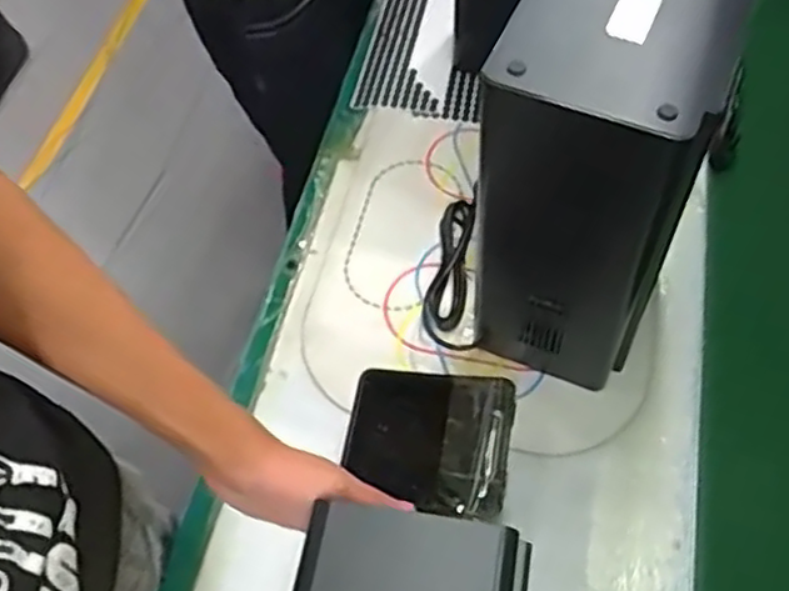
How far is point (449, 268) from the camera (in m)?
0.798
